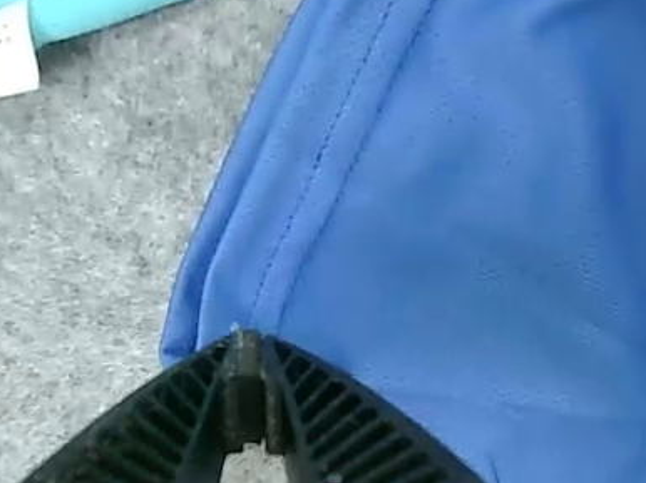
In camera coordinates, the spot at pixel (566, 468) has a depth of 16.8 centimetres.
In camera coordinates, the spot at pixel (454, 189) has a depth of 15.3 centimetres.
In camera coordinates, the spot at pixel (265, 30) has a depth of 15.2 centimetres.
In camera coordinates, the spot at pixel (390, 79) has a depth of 14.5 centimetres.
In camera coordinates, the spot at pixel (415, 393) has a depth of 16.4 centimetres.
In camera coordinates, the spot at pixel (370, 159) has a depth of 15.0 centimetres.
